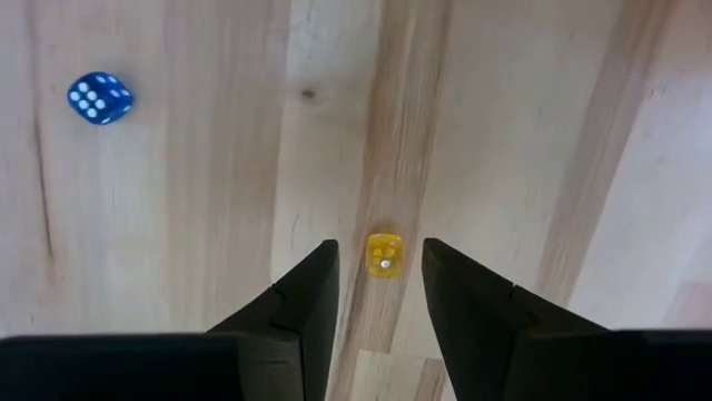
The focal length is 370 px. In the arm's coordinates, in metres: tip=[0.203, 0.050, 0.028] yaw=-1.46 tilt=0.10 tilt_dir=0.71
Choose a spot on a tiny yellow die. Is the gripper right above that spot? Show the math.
Tiny yellow die: at (384, 253)
Where the gripper would land: (385, 219)
Gap right in the picture ≈ 0.001 m
Gap up in the picture ≈ -0.013 m
Picture right, in the arm's axes = (cos(yaw), sin(yaw)) = (cos(-1.46), sin(-1.46)) = (0.111, -0.994)
Picture up, in the arm's axes = (-sin(yaw), cos(yaw)) = (0.994, 0.111)
Move = gap right · picture right + gap up · picture up = 0.001 · (0.111, -0.994) + (-0.013) · (0.994, 0.111) = (-0.013, -0.002) m
Goal = tip + move = (0.203, 0.050) + (-0.013, -0.002) = (0.190, 0.048) m
Distance to move = √((-0.013)² + (-0.002)²) = 0.013 m
Lined up (within 0.02 m)? 0.013 < 0.02, so yes
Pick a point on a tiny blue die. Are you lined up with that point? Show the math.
Tiny blue die: at (101, 96)
Where the gripper would land: (385, 219)
Gap right in the picture ≈ -0.097 m
Gap up in the picture ≈ 0.048 m
Picture right, in the arm's axes = (cos(yaw), sin(yaw)) = (cos(-1.46), sin(-1.46)) = (0.111, -0.994)
Picture up, in the arm's axes = (-sin(yaw), cos(yaw)) = (0.994, 0.111)
Move = gap right · picture right + gap up · picture up = -0.097 · (0.111, -0.994) + 0.048 · (0.994, 0.111) = (0.037, 0.102) m
Goal = tip + move = (0.203, 0.050) + (0.037, 0.102) = (0.240, 0.152) m
Distance to move = √(0.037² + 0.102²) = 0.109 m
Lined up (within 0.02 m)? 0.109 ≥ 0.02, so no
